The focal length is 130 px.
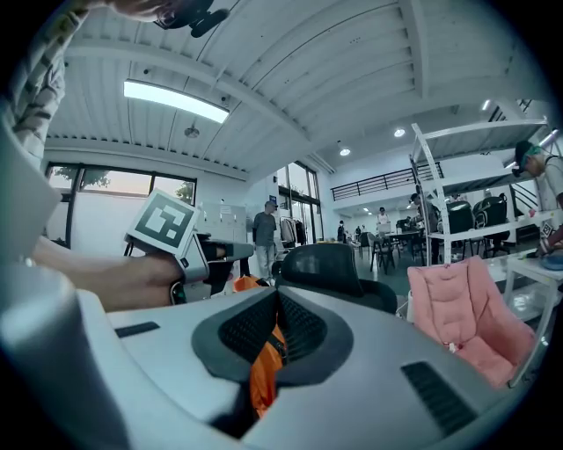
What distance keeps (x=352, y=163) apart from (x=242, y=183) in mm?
4605

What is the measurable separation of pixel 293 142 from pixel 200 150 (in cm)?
181.8

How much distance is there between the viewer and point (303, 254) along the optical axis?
1.775ft

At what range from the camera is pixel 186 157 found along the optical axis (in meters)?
2.251

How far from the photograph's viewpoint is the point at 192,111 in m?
1.043

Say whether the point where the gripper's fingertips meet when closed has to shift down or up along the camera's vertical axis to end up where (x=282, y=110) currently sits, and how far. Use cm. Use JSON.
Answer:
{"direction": "up", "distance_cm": 165.8}

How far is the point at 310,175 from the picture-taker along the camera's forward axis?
18.000 feet

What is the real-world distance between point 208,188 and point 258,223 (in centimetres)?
139.3

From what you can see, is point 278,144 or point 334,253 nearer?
point 334,253

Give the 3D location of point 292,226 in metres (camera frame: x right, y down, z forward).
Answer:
(0.389, 0.073, 4.035)

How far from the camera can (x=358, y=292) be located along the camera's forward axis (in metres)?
0.338

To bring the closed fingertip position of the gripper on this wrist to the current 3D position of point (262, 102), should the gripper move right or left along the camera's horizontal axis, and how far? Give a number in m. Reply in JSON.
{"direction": "left", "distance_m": 0.202}

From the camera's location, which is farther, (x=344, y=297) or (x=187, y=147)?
(x=187, y=147)

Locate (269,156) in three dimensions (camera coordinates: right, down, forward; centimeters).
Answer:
(-21.7, -145.1, 269.7)

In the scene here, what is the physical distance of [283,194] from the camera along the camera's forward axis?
4.706 meters

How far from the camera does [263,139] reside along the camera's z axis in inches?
83.89

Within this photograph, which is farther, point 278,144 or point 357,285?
point 278,144

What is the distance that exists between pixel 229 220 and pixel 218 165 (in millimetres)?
1351

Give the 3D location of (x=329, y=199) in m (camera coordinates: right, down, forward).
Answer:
(2.087, -1.010, 5.356)

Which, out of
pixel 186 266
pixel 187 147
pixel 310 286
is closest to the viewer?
pixel 186 266

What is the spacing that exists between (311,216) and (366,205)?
2310 millimetres

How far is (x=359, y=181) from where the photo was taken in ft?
15.764

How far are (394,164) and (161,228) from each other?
21.358 ft

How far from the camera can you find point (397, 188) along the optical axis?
13.273 feet

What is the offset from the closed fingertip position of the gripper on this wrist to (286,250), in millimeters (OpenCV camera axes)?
(174, 608, 3216)

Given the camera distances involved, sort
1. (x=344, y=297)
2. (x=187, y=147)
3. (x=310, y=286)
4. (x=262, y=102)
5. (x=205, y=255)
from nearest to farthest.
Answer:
(x=205, y=255)
(x=344, y=297)
(x=310, y=286)
(x=262, y=102)
(x=187, y=147)

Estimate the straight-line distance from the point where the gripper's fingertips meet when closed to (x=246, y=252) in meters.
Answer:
0.126
